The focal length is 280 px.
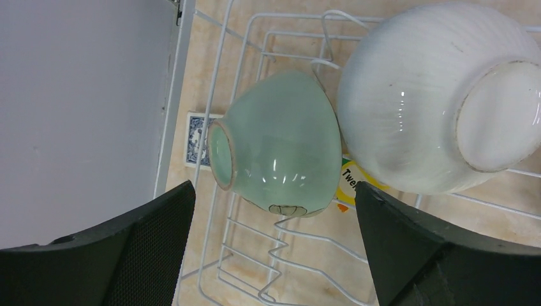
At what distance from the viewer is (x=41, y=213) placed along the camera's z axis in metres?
0.300

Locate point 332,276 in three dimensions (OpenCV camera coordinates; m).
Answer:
(0.059, 0.126, 0.280)

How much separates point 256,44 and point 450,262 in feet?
0.941

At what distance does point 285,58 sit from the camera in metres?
0.293

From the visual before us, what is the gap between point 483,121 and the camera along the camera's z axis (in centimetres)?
12.5

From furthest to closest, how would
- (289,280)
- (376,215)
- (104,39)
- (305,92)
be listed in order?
(104,39) > (289,280) > (305,92) > (376,215)

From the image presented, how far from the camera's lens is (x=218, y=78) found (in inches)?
12.93

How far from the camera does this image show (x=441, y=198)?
0.237 m

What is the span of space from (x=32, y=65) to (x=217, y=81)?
182mm

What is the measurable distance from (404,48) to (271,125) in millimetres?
87

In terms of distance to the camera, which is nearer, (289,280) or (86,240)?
(86,240)

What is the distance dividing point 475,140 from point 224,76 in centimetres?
26.3

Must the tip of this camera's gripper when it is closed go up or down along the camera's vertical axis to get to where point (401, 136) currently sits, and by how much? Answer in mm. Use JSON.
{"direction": "up", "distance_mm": 28}

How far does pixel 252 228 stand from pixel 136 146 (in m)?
0.212

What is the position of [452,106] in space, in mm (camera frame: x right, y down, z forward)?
(82, -22, 125)

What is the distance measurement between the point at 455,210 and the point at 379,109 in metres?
0.149

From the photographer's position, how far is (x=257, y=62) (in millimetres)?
306

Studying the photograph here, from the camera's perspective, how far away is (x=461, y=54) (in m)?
0.126

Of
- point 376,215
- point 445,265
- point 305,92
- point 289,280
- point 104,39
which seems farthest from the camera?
point 104,39

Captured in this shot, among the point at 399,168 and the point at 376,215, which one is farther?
the point at 399,168

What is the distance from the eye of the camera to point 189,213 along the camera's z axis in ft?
0.459

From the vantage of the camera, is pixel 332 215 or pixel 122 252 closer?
pixel 122 252

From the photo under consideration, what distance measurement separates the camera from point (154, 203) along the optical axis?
109 mm

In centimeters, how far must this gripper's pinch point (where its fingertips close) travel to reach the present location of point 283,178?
3.4

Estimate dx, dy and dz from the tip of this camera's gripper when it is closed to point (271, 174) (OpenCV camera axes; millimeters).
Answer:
(-2, -5, 34)

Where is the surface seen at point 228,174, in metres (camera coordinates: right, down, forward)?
(-0.033, 0.015, 0.197)

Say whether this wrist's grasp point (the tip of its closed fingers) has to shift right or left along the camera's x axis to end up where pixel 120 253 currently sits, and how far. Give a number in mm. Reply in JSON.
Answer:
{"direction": "left", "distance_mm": 43}
